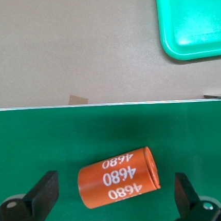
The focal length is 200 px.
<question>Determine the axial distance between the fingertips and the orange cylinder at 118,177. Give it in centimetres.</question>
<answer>4 cm</answer>
